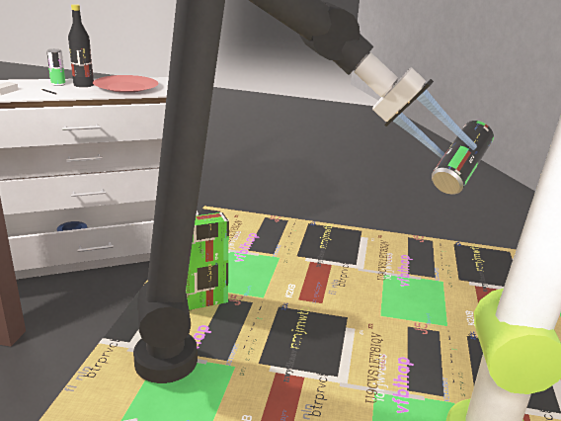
Measured from the camera, is the box seen at (208, 262) farther than the point at (6, 182)? Answer yes or no.
no
Find the distance between the box seen at (208, 262) and the point at (6, 182). Use a full sentence.
The estimated distance from the point at (6, 182) to the box seen at (208, 262) is 1.45 m.
Which object lies further away from the lens, the point at (223, 290) or the can seen at (462, 158)? Use a full sentence.
Of the pair the point at (223, 290) and the can seen at (462, 158), the one farther out is the point at (223, 290).
